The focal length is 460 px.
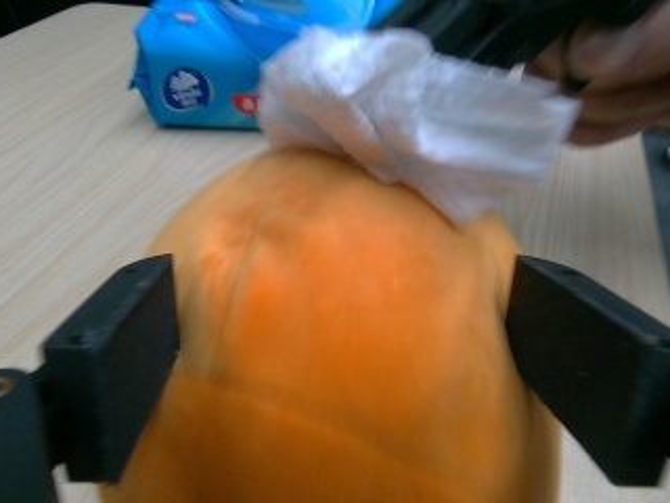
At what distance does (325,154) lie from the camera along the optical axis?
11.5 cm

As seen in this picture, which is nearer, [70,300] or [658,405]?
[658,405]

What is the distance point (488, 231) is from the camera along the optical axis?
4.00 inches

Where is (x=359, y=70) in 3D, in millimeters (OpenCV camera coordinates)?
(5, -37, 94)

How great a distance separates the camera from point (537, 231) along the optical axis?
0.812 feet

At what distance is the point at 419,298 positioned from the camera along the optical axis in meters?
0.099

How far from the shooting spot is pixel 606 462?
72 mm

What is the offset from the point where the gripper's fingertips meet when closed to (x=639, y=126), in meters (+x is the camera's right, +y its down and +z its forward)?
(0.115, -0.055, 0.067)

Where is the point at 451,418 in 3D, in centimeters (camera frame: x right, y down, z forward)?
(2.2, 3.2, 8.9)

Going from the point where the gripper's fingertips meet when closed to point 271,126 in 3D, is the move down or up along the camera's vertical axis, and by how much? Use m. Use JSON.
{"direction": "up", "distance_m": 0.039}

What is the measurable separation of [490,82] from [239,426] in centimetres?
8.9

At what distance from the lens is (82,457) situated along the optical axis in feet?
0.203

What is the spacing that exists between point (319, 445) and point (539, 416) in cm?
4.4

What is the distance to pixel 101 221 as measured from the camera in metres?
0.248

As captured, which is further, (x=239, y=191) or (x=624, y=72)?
(x=624, y=72)

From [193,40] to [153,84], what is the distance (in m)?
0.040

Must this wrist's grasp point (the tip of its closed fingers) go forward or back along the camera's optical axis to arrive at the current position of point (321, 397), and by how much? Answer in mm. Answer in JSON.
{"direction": "back", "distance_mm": 23}

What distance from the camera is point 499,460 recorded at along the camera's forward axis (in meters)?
0.083

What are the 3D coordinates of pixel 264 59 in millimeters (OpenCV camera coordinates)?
(-44, -120, 281)

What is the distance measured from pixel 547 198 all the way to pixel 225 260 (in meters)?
0.231

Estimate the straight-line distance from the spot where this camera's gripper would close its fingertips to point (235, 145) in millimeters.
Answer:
217

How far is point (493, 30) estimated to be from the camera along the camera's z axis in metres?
0.111

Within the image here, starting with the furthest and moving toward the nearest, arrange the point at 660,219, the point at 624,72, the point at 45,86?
1. the point at 660,219
2. the point at 45,86
3. the point at 624,72

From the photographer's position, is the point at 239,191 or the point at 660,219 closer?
the point at 239,191

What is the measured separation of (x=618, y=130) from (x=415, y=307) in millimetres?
136

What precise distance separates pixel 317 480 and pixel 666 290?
0.206 metres

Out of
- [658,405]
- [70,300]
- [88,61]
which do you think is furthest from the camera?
[88,61]
